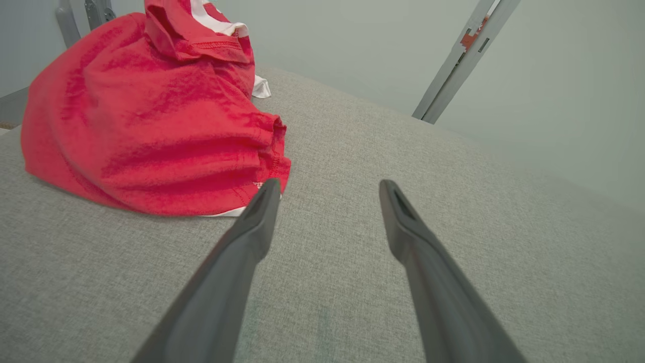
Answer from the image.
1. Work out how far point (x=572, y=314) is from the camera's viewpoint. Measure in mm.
218 mm, roughly.
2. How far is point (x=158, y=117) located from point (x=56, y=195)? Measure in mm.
About 96 mm apart.
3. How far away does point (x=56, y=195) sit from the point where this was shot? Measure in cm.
17.4 cm.
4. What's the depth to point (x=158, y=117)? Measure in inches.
Point (x=158, y=117) sits about 7.2 in away.
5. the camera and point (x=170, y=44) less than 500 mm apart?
yes
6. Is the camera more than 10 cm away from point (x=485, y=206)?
yes
